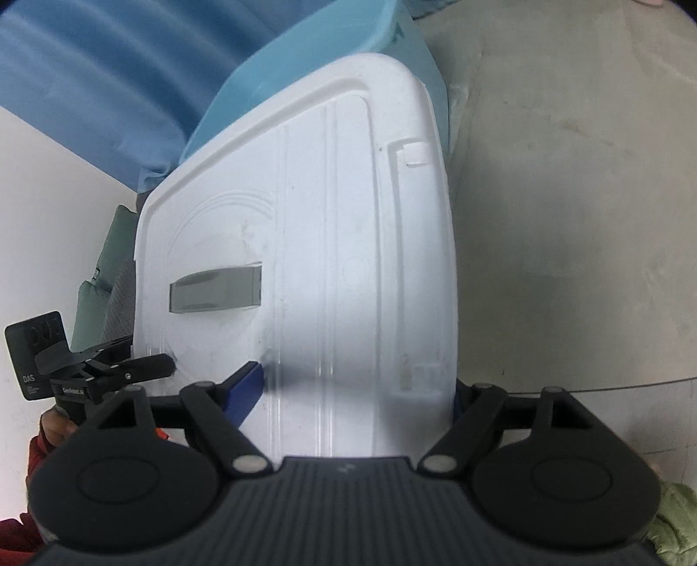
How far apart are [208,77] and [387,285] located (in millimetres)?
927

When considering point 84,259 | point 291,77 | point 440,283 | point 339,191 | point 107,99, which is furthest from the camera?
point 84,259

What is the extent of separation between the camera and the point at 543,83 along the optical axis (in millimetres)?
282

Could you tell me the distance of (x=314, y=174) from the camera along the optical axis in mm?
137

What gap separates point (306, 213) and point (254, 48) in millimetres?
825

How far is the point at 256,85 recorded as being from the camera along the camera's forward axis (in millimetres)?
422

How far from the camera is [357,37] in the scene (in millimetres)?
314

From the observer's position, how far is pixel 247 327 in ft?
0.51

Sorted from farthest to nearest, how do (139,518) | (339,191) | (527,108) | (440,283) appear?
(527,108) → (339,191) → (440,283) → (139,518)

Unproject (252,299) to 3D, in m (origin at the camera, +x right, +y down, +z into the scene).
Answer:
(-0.046, 0.004, 0.152)

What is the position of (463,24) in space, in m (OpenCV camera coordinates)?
(0.206, -0.478, 0.405)

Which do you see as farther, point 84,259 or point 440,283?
point 84,259

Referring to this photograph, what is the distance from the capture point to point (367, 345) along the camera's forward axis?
0.11 m

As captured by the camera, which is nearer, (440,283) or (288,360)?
(440,283)

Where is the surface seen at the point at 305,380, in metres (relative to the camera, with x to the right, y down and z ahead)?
(-0.018, 0.037, 0.130)

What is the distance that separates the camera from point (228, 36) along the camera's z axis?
609mm

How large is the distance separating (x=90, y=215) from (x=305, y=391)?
1430 mm

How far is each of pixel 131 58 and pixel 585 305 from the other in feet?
3.47

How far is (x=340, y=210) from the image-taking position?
0.418 feet

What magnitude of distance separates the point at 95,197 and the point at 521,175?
147.1 cm

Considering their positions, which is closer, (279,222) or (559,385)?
(279,222)

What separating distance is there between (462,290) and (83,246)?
1.43 meters

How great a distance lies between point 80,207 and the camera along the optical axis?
3.209ft
